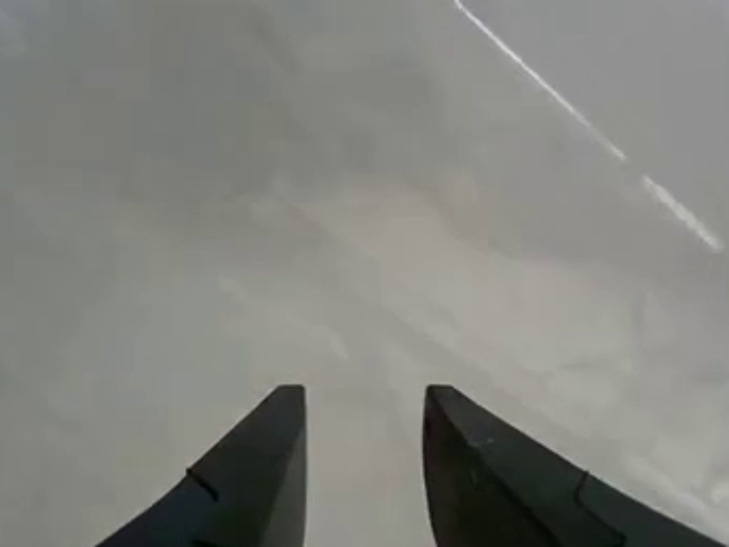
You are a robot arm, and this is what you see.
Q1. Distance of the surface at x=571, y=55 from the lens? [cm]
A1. 18.1

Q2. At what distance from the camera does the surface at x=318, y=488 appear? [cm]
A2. 21.4

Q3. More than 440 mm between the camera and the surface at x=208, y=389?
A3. no

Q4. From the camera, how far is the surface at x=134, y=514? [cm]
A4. 20.5

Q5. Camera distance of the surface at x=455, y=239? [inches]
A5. 7.6

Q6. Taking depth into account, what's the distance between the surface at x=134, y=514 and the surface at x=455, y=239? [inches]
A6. 5.0

